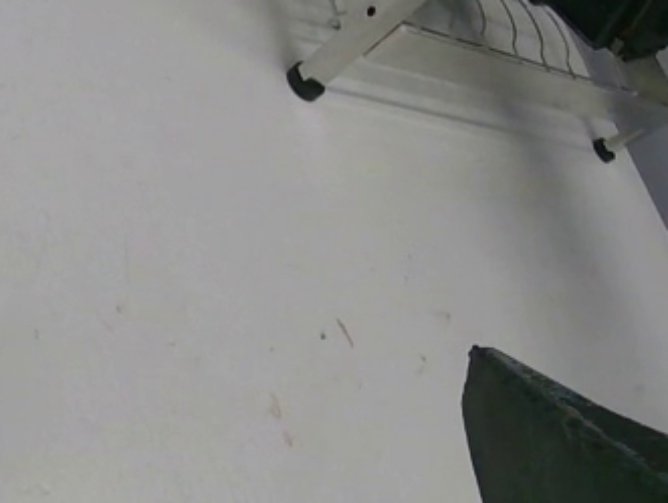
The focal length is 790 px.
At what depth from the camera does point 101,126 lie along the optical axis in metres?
0.338

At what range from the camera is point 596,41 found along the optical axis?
1.922 feet

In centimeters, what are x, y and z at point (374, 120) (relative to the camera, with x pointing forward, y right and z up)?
(49.9, 2.3, 8.1)

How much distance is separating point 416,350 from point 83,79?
217 millimetres

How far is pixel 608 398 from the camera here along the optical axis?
1.804ft

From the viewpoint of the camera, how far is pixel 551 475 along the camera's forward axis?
0.111m

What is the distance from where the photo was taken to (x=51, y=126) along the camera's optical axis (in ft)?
1.042

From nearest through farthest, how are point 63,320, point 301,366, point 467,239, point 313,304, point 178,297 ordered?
point 63,320
point 178,297
point 301,366
point 313,304
point 467,239

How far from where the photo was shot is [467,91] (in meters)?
0.609

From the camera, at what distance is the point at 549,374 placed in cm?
51.2

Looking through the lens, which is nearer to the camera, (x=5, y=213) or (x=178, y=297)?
(x=5, y=213)

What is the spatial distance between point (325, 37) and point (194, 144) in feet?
0.538

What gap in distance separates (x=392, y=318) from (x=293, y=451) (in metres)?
0.112

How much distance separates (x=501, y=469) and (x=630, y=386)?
1.606ft

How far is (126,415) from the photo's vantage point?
0.933ft

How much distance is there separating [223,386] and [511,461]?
8.31 inches

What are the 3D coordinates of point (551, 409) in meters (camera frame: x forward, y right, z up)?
(0.114, 0.030, -0.022)

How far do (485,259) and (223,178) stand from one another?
0.206 m

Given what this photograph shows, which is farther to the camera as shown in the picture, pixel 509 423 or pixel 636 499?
pixel 509 423

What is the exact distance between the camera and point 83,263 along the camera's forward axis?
0.985 feet

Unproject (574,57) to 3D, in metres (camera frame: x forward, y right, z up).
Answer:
(0.658, 0.187, 0.153)

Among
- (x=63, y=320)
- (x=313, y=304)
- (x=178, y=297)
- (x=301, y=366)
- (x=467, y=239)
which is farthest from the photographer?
(x=467, y=239)

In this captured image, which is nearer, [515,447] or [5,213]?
[515,447]
